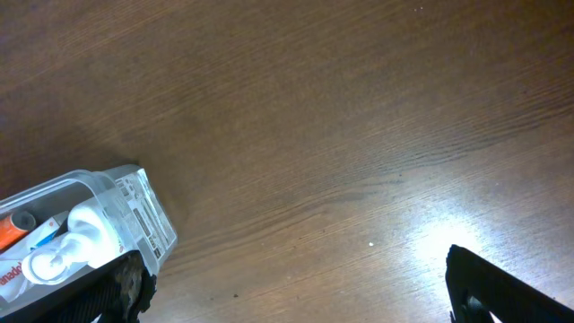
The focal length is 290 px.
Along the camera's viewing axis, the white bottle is 244 millimeters out.
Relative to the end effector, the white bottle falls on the left.
